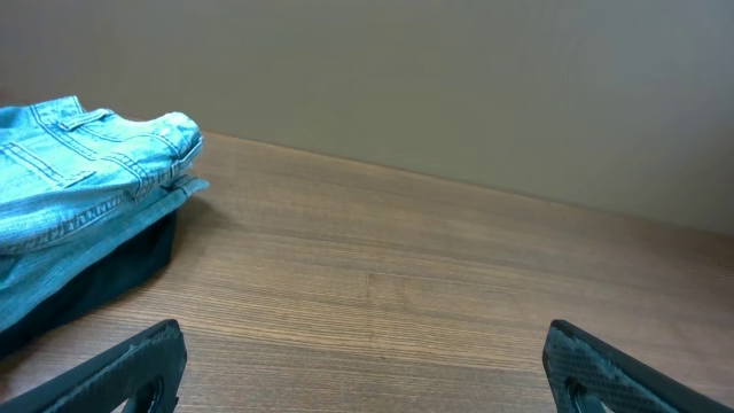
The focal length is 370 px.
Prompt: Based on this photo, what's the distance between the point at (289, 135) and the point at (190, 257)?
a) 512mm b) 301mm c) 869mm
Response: b

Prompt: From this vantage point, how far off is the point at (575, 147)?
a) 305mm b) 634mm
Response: b

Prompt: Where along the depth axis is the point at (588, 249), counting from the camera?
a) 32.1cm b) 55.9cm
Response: b

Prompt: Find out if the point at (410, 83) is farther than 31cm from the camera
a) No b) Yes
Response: b

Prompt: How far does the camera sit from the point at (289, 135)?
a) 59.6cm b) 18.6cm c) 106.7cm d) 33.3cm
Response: a

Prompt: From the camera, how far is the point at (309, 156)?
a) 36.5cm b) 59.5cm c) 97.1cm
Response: b

